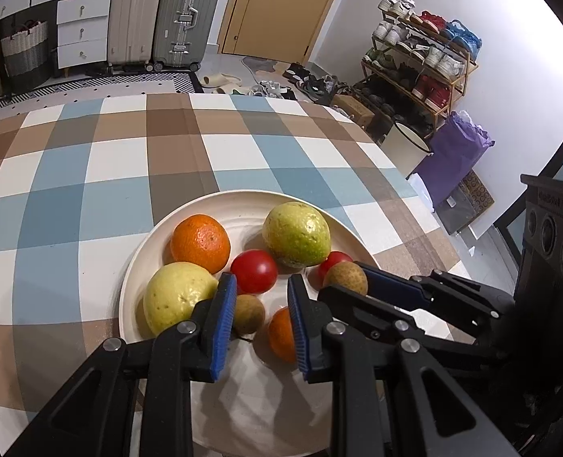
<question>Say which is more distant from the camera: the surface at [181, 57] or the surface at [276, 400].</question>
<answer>the surface at [181, 57]</answer>
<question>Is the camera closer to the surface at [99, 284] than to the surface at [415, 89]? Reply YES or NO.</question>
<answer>YES</answer>
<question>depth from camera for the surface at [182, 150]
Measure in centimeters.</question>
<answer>approx. 23.8 centimeters</answer>
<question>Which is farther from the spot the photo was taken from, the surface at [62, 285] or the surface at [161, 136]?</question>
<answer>the surface at [161, 136]</answer>
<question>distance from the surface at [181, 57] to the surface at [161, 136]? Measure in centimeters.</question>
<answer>approx. 141.7 centimeters</answer>
